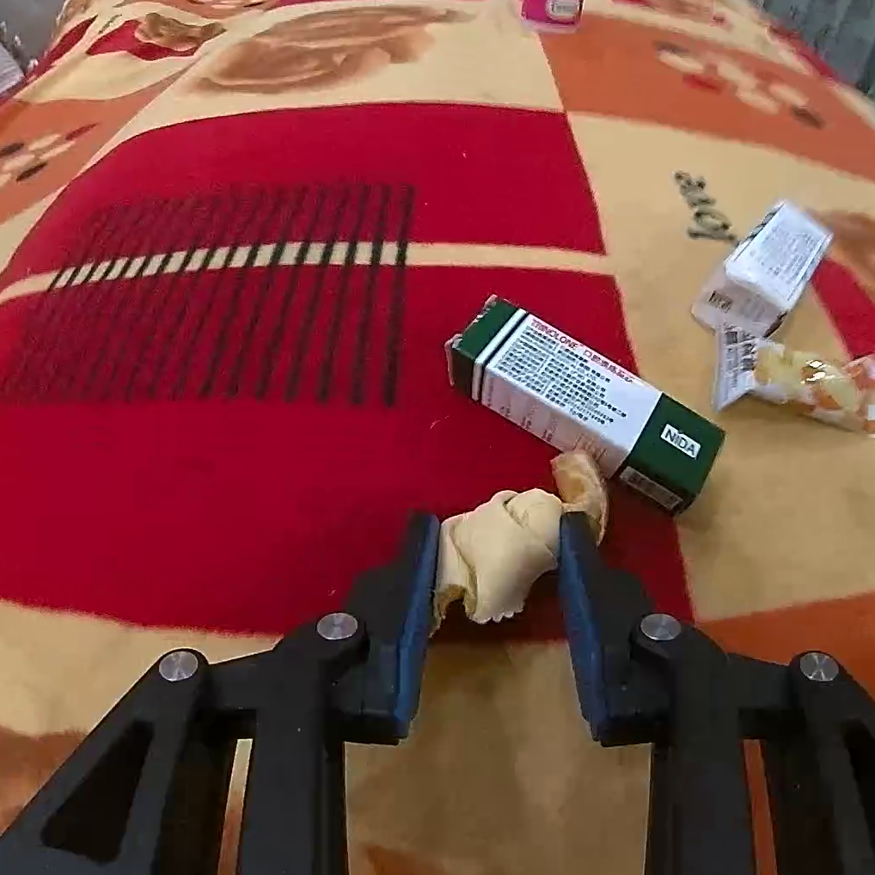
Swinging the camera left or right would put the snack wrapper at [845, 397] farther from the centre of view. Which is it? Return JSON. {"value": "left"}
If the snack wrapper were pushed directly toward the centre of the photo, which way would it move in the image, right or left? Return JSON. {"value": "left"}
